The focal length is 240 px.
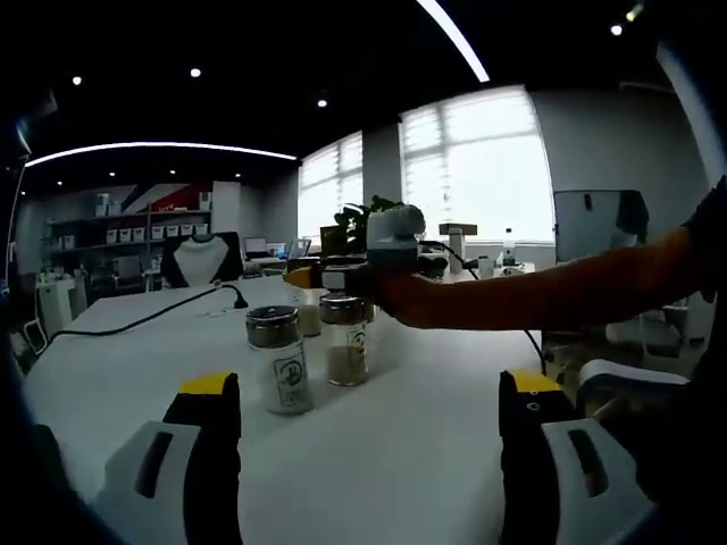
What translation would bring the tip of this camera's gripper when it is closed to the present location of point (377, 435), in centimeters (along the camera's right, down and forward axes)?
(0.7, 7.0, 2.2)

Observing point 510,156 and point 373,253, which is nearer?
point 373,253

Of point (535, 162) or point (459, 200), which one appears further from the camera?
point (459, 200)

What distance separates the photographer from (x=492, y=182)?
205.5 cm

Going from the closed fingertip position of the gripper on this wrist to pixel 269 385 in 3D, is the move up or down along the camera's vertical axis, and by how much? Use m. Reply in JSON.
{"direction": "down", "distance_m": 0.039}

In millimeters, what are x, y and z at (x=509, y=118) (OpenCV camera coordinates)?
(1424, -1574, 1784)

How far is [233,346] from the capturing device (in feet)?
0.98

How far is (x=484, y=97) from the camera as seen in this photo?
189.9 cm

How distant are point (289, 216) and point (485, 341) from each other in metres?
4.61

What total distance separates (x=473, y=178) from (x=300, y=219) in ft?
10.30

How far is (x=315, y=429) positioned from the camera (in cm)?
15.1

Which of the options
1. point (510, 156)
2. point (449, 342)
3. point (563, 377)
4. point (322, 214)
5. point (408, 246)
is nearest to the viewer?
point (408, 246)

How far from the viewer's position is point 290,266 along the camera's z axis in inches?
13.65

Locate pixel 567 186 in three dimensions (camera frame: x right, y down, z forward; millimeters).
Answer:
(1772, -764, 1514)

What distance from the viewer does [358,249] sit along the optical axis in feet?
3.50

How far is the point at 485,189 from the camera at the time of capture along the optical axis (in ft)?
6.93

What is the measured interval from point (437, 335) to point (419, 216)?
183 mm

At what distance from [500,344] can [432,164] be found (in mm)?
2614

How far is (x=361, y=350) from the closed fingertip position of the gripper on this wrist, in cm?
10.0

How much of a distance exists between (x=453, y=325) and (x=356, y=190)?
3.29m

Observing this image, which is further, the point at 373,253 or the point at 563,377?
the point at 563,377

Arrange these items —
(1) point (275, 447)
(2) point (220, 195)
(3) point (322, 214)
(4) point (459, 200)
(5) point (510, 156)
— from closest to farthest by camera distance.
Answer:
(1) point (275, 447) → (5) point (510, 156) → (4) point (459, 200) → (3) point (322, 214) → (2) point (220, 195)

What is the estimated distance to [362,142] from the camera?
3.09m

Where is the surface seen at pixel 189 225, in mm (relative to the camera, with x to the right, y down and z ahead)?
(-3574, -902, 3632)

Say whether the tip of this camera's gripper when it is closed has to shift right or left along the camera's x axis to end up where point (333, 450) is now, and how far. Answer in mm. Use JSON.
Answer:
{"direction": "left", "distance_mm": 24}

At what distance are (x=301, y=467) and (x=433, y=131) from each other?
299.8cm

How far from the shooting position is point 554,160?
1544 millimetres
